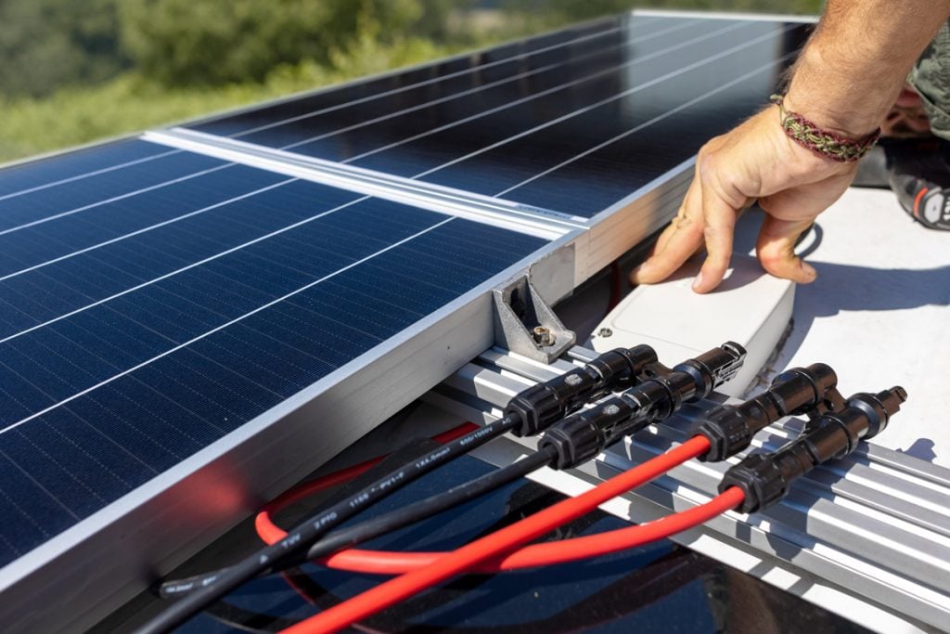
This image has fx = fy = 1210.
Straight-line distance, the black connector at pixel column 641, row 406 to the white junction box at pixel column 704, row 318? 0.164 metres.
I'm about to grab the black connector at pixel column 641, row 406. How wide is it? 0.018 metres.
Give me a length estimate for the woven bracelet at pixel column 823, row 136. 0.064 metres.
